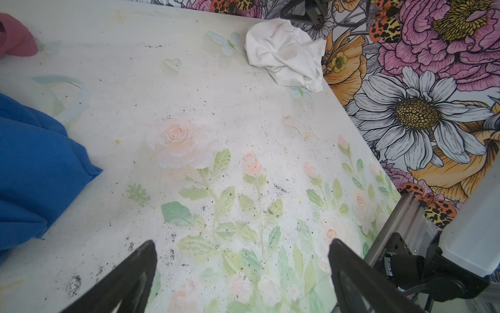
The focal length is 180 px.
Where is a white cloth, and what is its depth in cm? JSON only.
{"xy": [280, 47], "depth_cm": 48.4}
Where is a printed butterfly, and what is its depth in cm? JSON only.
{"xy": [230, 44], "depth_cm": 47.9}
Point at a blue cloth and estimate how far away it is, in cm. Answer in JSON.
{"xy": [47, 170], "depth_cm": 20.1}
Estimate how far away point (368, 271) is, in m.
0.070
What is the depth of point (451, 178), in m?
0.513
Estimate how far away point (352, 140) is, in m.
0.560
